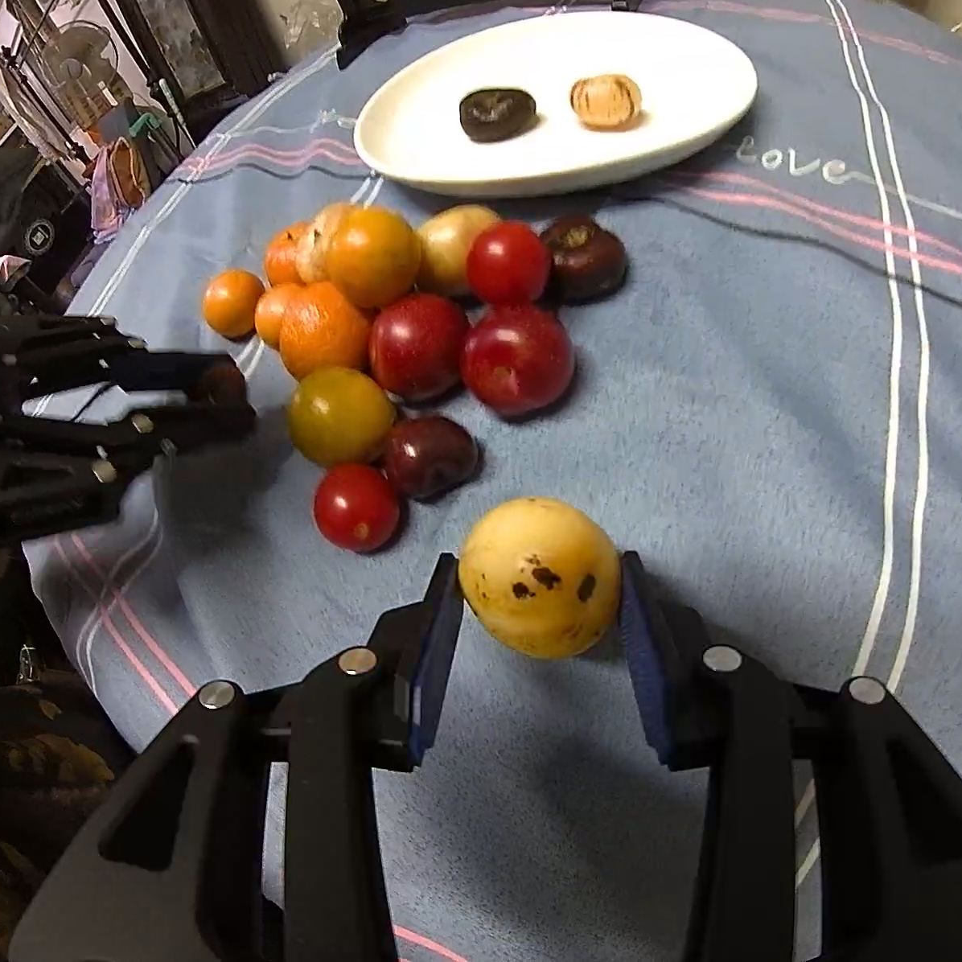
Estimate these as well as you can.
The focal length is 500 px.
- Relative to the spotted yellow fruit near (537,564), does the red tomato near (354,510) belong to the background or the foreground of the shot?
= the background
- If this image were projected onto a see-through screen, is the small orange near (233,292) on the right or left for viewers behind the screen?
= right
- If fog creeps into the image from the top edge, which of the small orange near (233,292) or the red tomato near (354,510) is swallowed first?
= the small orange
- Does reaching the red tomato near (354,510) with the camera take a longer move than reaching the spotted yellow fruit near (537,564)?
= yes
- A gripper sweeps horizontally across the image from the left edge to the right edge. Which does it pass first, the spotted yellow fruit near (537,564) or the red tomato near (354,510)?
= the red tomato
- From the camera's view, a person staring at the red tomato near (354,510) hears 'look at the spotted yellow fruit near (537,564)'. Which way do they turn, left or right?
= right
